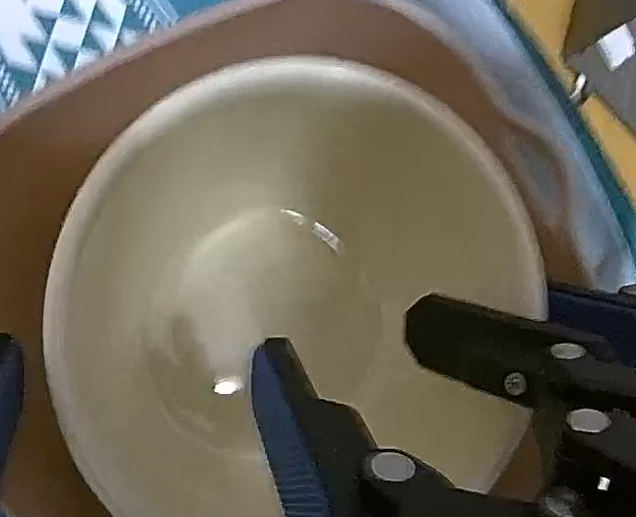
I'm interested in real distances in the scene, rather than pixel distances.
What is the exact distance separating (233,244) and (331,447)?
76mm

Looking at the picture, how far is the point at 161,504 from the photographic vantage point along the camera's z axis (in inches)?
4.41

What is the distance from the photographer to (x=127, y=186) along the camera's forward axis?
0.377ft

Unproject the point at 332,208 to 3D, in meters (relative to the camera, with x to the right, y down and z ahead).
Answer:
(0.004, -0.013, 0.156)

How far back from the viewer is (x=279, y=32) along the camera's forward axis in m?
0.128

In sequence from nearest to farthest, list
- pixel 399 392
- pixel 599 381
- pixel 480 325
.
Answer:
pixel 599 381 < pixel 480 325 < pixel 399 392

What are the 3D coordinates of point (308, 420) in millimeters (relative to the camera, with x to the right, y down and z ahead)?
(-1, 26, 93)

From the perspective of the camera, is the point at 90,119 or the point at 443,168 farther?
the point at 443,168

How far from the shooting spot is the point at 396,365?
158 millimetres

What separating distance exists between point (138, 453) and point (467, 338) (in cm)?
7.5

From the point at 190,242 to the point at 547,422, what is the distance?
93 mm

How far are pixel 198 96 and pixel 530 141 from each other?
8.1 centimetres

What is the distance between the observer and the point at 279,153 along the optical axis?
14.1 cm

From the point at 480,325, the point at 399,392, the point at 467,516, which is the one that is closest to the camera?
the point at 467,516

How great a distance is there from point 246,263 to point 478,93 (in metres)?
0.073

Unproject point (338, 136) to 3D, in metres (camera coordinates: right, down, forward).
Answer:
(0.005, -0.028, 0.140)

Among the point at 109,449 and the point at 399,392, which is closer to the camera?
the point at 109,449

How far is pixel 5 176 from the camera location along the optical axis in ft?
0.344

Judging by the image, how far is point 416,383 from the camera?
0.152 meters

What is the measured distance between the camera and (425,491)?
7.7cm

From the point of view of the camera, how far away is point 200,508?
0.121 metres

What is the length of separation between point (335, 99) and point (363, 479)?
0.083 metres

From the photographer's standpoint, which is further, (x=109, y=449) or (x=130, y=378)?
(x=130, y=378)
